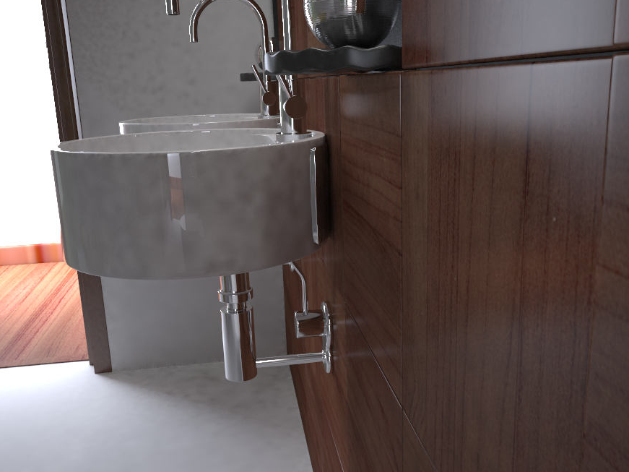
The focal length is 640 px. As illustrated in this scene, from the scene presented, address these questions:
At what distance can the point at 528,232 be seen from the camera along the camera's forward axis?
33 centimetres

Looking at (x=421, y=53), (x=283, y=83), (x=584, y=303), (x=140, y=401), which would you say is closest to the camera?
(x=584, y=303)

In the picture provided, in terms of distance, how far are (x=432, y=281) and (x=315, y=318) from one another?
1.97 feet

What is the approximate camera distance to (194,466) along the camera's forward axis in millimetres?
1643

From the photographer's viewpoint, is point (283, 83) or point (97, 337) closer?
point (283, 83)

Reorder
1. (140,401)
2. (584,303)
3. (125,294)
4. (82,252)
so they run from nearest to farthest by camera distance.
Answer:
1. (584,303)
2. (82,252)
3. (140,401)
4. (125,294)

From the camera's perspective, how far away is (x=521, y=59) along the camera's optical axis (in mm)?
345

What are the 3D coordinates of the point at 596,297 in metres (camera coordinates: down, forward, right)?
(0.03, 0.26, 0.12)

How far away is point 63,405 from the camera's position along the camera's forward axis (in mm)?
1998

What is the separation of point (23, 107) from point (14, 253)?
81 centimetres

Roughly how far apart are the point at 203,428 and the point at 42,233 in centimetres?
225

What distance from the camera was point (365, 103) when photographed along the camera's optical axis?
70 cm

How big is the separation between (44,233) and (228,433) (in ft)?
7.58

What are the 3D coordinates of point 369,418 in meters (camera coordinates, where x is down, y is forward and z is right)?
(0.23, 0.79, 0.07)

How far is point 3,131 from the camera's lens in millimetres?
3487

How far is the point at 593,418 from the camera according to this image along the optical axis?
0.27m

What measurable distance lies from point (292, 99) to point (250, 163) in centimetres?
17

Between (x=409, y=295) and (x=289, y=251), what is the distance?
35 cm

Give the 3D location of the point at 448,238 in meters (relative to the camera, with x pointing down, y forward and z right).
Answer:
(0.00, 0.45, 0.09)

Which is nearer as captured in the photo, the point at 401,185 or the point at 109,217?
the point at 401,185

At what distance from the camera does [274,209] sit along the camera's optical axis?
87 centimetres

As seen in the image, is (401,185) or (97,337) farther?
(97,337)

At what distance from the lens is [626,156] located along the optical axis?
0.23 meters
